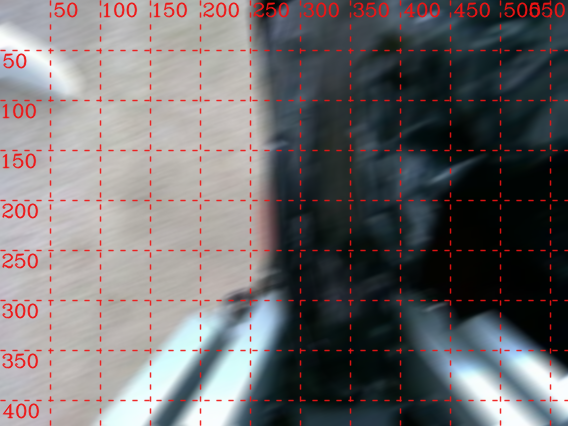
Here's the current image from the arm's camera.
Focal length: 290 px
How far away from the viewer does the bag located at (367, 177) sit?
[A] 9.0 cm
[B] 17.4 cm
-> A
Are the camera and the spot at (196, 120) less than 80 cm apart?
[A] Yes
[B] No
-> A
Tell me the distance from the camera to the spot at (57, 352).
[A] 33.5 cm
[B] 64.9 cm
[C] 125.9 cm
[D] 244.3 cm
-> A
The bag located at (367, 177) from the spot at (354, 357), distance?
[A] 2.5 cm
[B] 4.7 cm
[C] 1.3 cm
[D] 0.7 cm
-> B
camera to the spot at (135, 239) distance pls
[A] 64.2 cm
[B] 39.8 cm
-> B
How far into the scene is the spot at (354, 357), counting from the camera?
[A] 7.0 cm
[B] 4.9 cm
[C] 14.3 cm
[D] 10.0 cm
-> D
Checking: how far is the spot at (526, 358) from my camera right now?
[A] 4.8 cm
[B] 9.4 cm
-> B
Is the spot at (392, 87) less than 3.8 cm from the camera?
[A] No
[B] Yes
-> A
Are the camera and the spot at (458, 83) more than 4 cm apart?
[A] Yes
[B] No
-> A
